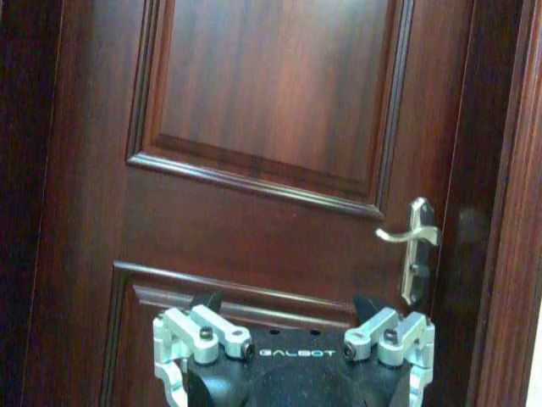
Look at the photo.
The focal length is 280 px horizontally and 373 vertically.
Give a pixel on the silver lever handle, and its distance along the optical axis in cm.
(412, 245), 49.6 cm
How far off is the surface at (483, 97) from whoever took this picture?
45.8 cm
